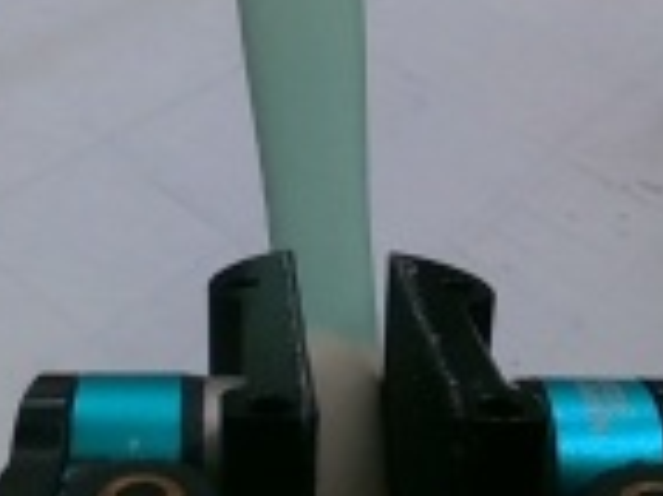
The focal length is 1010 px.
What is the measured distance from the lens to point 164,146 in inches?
15.33

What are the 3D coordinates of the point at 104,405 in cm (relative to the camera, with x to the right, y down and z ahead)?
(-1.9, 1.3, 8.1)

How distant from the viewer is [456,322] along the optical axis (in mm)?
92

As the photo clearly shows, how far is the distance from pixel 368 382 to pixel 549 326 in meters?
0.250

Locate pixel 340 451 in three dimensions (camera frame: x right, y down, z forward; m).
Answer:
(0.001, 0.020, 0.099)

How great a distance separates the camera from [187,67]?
16.96 inches

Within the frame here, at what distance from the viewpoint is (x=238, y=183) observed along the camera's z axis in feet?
1.246

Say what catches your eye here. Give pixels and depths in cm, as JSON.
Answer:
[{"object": "spatula", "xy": [299, 34], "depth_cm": 12.9}]

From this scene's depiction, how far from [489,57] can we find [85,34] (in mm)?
181

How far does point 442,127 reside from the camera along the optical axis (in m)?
0.422

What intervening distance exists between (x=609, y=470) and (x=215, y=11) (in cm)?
42.0

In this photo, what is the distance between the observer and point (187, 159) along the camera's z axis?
0.385m

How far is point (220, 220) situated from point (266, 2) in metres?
0.230

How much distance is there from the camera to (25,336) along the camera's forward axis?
309 mm

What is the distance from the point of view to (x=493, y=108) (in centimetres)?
43.8
